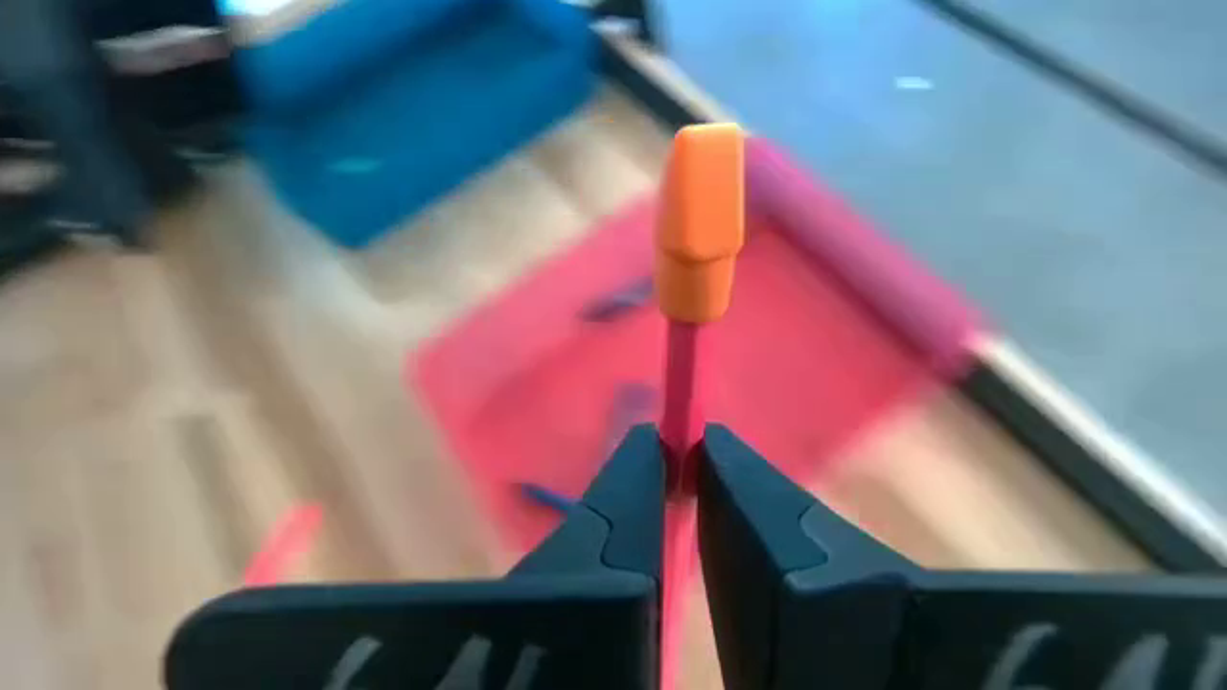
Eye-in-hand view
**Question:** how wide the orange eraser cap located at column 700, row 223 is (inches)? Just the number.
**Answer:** 0.4

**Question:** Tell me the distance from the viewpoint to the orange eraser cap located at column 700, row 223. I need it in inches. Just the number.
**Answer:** 3.1

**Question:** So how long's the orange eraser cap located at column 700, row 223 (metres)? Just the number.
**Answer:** 0.025

